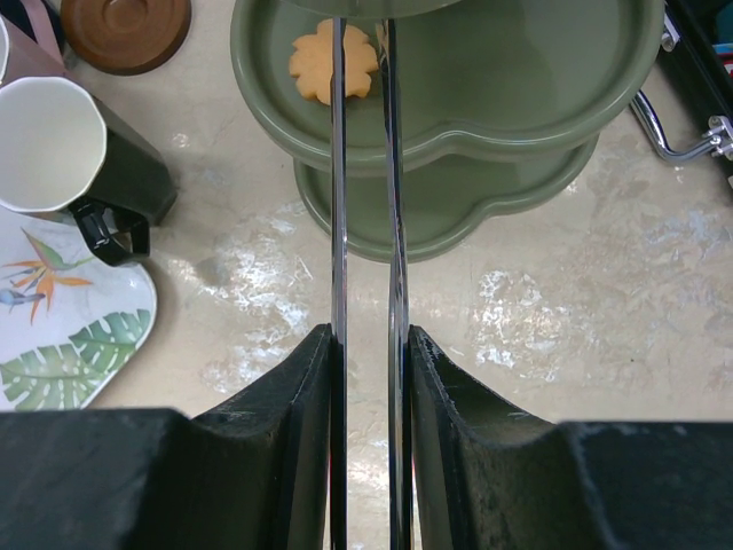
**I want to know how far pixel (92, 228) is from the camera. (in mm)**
Roughly 268 mm.

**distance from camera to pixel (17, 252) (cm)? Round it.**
36 cm or so.

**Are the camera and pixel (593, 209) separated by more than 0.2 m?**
yep

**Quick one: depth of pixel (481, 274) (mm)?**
About 354 mm.

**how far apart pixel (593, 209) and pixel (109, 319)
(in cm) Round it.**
Close to 40 cm.

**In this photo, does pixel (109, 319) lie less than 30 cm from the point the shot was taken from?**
nope

